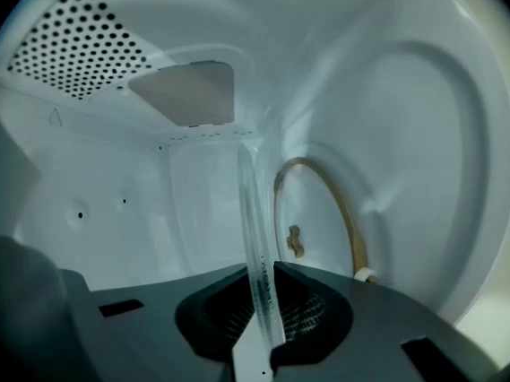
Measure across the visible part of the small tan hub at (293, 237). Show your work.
Physical span ≈ 3.3 cm
Opposite edges: (291, 226), (297, 257)
Span in pixels = √((297 − 291)² + (257 − 226)²) = 32 px
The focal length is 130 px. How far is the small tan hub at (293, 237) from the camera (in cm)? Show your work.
Distance from the camera = focal length × physical span / span in pixels = 130 × 3.3 / 32 = 13.4 cm
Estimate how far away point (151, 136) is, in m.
0.143
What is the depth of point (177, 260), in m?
0.224
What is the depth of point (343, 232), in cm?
7.5
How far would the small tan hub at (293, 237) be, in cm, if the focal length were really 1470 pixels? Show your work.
Distance from the camera = focal length × physical span / span in pixels = 1470 × 3.3 / 32 = 151.6 cm
